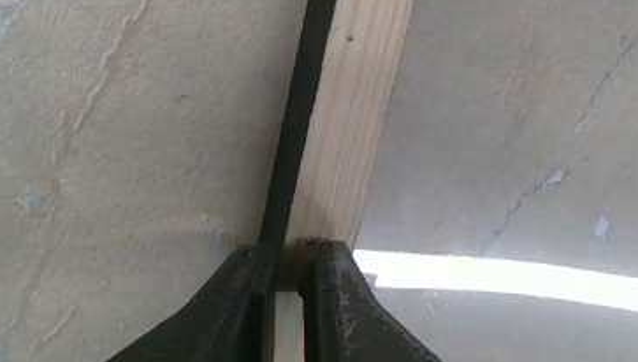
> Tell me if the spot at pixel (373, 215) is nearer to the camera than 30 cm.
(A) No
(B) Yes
(B)
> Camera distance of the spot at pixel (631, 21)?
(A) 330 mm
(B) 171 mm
(B)
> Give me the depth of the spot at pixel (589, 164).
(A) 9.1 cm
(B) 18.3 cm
(B)
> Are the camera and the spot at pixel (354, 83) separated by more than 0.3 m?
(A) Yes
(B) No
(B)
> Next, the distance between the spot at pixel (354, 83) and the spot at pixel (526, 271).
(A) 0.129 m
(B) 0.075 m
(B)
